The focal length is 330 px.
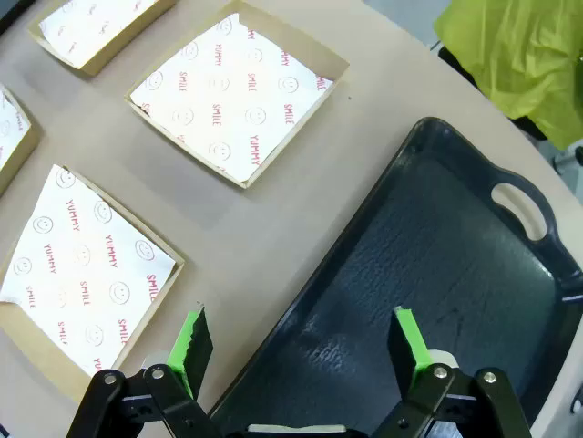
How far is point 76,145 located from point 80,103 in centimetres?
4.4

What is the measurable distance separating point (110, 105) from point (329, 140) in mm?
202

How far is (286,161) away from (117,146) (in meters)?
0.147

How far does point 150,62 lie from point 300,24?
154mm

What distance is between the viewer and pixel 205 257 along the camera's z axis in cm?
24.7

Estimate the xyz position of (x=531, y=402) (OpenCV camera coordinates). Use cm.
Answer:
(24.9, 18.4, 24.2)

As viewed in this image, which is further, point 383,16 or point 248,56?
point 383,16

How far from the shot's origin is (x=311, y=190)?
0.267m

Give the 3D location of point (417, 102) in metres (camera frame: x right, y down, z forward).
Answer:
(0.125, -0.123, 0.297)

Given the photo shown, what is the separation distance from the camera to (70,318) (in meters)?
0.223

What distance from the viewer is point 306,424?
228mm

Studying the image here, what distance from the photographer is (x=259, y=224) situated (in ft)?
0.843

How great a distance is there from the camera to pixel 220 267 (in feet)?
0.813

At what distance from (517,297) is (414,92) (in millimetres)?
232

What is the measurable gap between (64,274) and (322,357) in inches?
8.71

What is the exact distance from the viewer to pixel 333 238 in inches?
10.34

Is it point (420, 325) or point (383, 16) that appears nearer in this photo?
point (420, 325)

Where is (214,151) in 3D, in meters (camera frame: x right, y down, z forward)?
(-0.063, -0.061, 0.260)

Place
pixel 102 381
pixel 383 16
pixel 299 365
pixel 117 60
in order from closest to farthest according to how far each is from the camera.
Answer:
pixel 102 381 → pixel 299 365 → pixel 117 60 → pixel 383 16

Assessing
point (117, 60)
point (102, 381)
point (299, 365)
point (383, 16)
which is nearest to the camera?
point (102, 381)

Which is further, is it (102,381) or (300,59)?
(300,59)

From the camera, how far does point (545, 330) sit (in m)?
0.273

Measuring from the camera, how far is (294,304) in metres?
0.234
